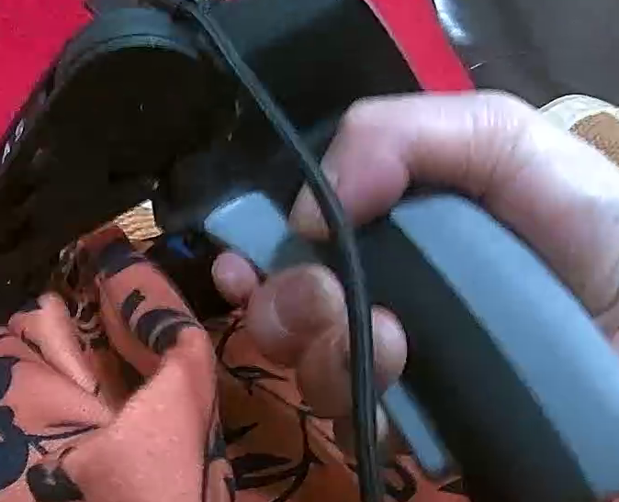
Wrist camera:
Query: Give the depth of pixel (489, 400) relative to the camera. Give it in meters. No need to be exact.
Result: 0.10
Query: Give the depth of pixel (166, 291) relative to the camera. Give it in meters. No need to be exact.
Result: 0.13
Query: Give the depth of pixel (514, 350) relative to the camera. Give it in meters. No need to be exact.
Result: 0.10
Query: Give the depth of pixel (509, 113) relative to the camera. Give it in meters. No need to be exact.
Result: 0.12
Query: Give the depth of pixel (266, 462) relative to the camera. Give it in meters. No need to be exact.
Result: 0.13
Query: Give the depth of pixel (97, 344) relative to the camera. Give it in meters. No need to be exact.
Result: 0.13
